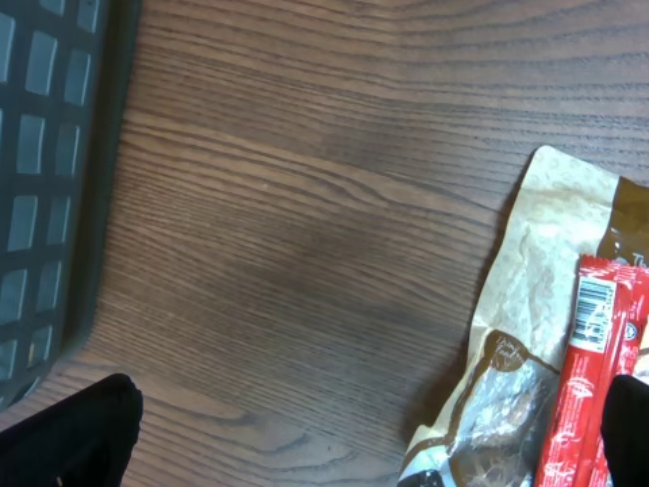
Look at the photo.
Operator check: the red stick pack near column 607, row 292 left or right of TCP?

right

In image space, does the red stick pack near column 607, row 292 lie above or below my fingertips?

above

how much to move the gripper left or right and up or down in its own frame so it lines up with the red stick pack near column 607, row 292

right 11.3 cm and down 3.6 cm

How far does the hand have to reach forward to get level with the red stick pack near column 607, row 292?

roughly 10.0 cm

